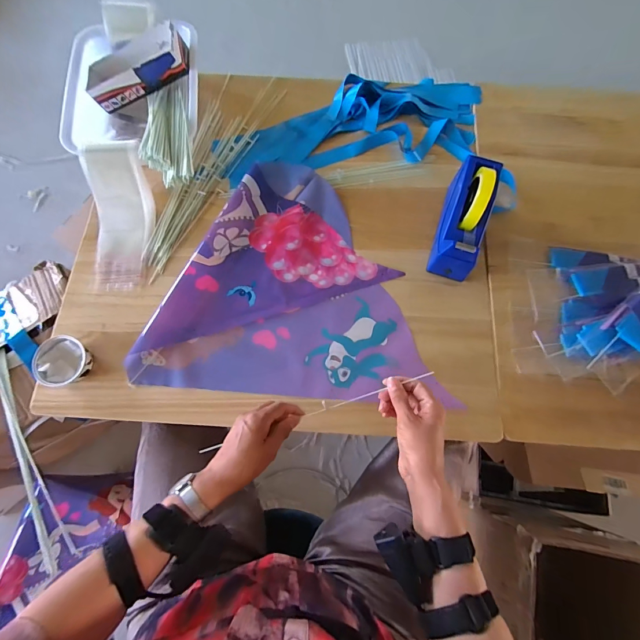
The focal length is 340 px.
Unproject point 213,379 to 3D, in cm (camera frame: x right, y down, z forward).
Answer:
(-18.3, 10.3, 58.4)

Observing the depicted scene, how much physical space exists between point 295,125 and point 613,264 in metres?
0.69

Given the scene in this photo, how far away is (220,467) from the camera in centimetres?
41.2

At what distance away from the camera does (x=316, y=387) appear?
0.58m

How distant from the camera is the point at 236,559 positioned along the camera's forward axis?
0.53m

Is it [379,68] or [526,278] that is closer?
[526,278]

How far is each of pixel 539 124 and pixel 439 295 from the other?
0.49 metres

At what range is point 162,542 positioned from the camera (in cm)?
35.9

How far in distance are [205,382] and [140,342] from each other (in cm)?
13.1

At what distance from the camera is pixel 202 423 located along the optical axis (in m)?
0.60

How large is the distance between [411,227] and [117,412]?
634 millimetres

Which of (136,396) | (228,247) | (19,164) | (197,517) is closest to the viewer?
(197,517)

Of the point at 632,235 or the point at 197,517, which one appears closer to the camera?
the point at 197,517

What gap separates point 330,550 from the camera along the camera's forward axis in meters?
0.53

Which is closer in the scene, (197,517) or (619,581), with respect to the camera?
(197,517)

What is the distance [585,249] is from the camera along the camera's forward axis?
659 millimetres

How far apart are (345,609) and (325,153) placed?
77.1cm

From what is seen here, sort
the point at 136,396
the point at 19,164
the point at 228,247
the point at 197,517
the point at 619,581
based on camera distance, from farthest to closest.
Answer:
the point at 19,164, the point at 619,581, the point at 228,247, the point at 136,396, the point at 197,517

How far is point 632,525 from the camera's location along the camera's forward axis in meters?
1.29

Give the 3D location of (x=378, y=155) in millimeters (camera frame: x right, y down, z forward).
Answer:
(126, -353, 731)

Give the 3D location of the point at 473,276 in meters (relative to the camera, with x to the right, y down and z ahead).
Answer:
(0.291, -0.083, 0.649)

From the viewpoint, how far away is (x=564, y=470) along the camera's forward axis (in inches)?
29.69

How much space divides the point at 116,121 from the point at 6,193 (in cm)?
96.1
